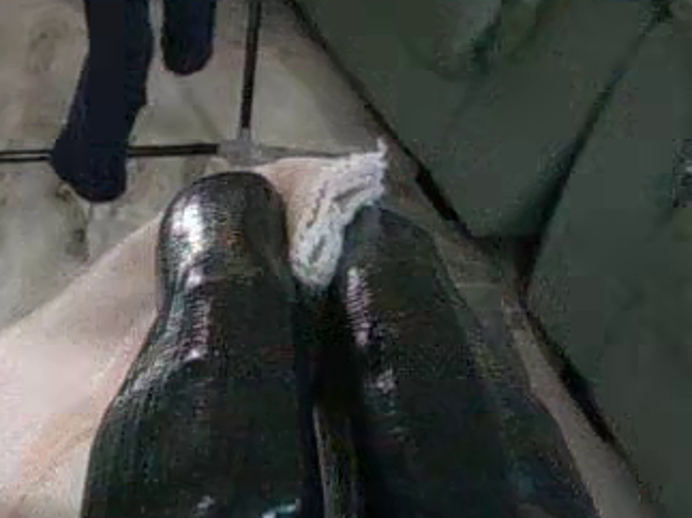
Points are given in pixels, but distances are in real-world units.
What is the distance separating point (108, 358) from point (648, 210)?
1027 mm

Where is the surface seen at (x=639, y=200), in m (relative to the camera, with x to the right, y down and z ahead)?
(0.343, -0.073, 1.071)

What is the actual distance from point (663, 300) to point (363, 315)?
1018 millimetres

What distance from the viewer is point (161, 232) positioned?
8.5cm

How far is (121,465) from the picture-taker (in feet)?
0.199

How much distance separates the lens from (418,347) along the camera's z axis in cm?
6.8

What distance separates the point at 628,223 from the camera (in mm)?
1091

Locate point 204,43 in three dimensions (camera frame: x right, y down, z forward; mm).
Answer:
(-142, -217, 848)

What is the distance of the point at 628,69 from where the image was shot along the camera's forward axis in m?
1.085

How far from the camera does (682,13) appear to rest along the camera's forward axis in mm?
1005

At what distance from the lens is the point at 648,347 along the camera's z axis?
1060 millimetres

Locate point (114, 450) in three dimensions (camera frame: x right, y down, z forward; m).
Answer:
(-0.017, 0.014, 0.062)

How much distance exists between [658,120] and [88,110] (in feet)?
2.140

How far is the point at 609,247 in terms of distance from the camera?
1120 mm

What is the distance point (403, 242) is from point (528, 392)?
1.8 centimetres

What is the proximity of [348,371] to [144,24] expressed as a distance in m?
0.738

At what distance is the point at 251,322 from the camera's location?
67mm
